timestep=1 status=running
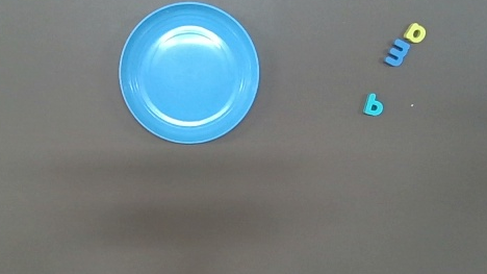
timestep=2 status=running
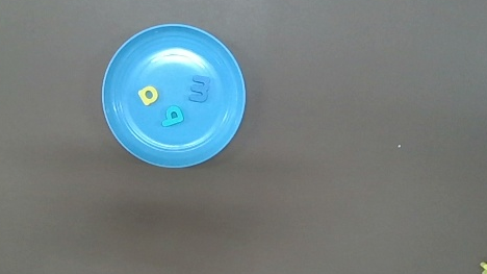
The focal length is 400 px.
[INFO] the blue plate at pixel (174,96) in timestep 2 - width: 0.20 m
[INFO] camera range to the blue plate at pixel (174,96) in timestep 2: 0.57 m
